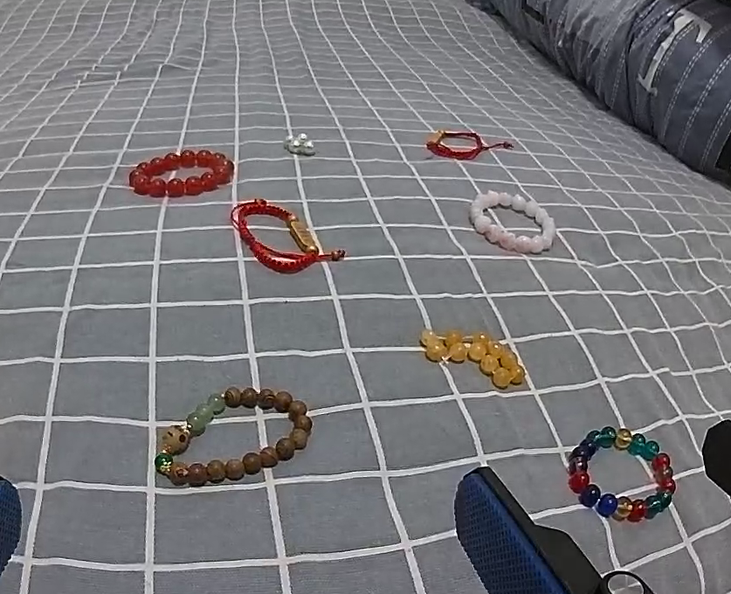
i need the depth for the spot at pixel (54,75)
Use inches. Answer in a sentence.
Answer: From the viewpoint of this photo, the spot at pixel (54,75) is 22.9 in away.
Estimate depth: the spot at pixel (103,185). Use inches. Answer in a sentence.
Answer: The distance from the camera to the spot at pixel (103,185) is 14.4 in.
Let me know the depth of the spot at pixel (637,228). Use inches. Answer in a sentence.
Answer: The spot at pixel (637,228) has a depth from the camera of 17.3 in.
